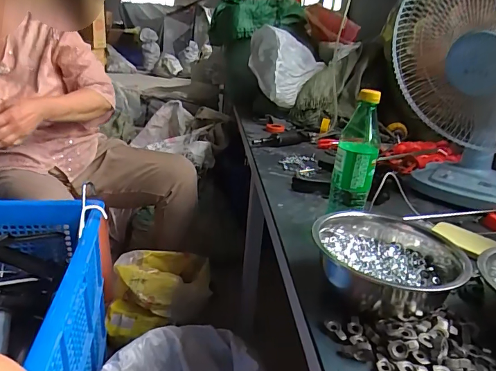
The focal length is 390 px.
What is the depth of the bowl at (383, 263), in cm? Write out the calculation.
Endpoints: (312, 239), (473, 266)
Physical span ≈ 20.9 cm
Span in pixels = √((473 − 312)² + (266 − 239)²) = 163 px
Distance from the camera = focal length × physical span ÷ span in pixels = 390 × 20.9 ÷ 163 = 50.0 cm
